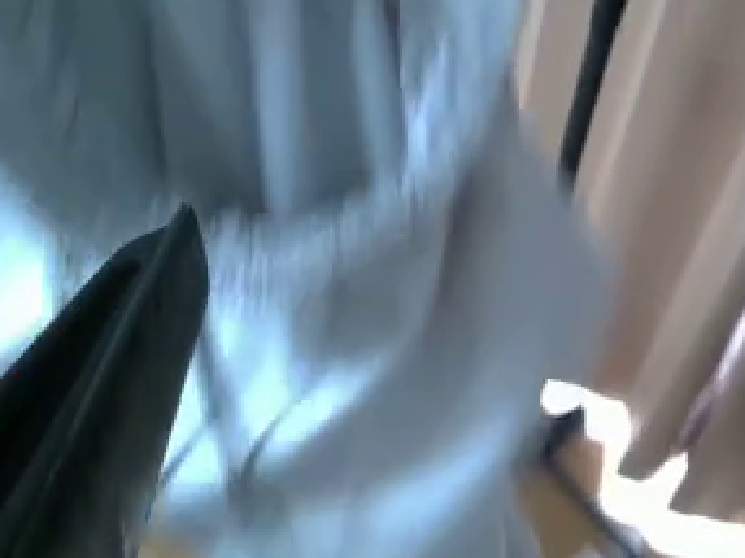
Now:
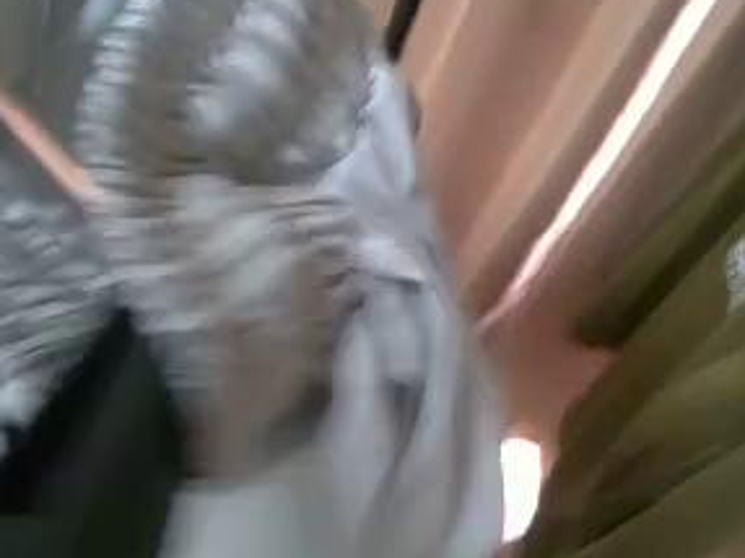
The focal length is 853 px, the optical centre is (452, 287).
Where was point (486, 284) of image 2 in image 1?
[692, 369]
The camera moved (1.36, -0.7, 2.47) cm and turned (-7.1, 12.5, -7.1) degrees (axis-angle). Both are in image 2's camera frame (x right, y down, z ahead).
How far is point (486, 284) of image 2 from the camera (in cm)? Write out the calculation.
Match in image 1: (692, 369)
Lens distortion: small
With the camera's turn undone = (692, 369) rotated by (7.1, -12.5, 7.1) degrees = (494, 278)
Shift in x = 494 - 486 = 8 px, too small to triangulate
Depth by eye ≈ 109.7 cm
